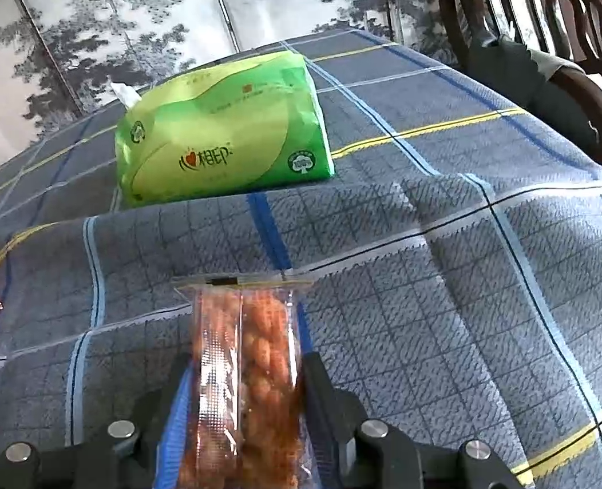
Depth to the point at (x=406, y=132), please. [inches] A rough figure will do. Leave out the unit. 9
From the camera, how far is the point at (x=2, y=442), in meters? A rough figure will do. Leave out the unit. 0.11
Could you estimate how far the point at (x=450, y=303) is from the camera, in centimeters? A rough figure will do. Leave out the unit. 13
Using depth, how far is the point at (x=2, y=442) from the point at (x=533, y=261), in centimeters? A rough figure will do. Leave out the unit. 28
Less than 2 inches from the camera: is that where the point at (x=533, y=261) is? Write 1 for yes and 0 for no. 0
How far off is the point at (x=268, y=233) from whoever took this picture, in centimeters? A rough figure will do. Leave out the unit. 16
